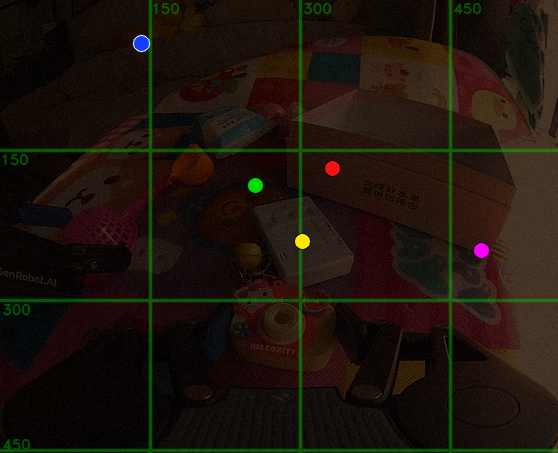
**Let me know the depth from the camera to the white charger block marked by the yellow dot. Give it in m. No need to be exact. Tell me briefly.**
0.19 m.

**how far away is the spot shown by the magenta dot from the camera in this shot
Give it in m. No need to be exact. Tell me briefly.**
Depth: 0.20 m.

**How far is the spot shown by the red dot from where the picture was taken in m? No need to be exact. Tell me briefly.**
Maybe 0.24 m.

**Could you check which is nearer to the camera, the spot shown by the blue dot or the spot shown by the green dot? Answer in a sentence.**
The spot shown by the green dot is closer to the camera.

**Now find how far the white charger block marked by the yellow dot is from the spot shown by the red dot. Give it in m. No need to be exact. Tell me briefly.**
Straight line: 0.08 m.

